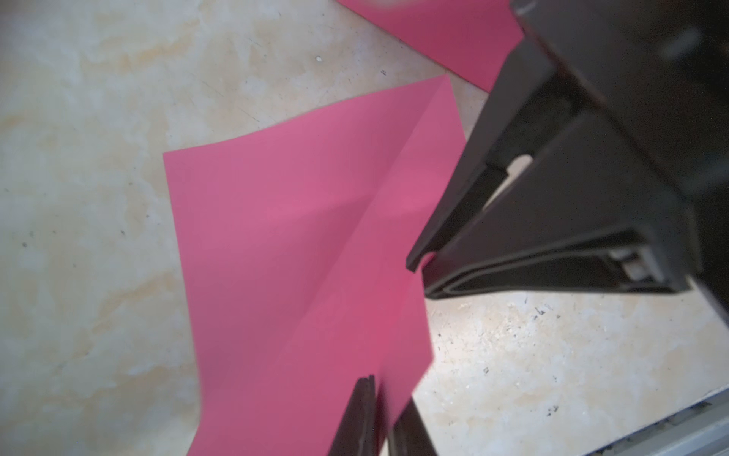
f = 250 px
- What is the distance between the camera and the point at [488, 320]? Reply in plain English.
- Measured from the camera, the point at [488, 320] is 6.7 in away.
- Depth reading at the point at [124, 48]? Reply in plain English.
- The estimated depth of the point at [124, 48] from the camera is 6.5 in.
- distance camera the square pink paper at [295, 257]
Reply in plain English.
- In this image, the depth of the square pink paper at [295, 257] is roughly 6.3 in.
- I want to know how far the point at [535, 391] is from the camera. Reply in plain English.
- From the lens, the point at [535, 391] is about 6.7 in away.
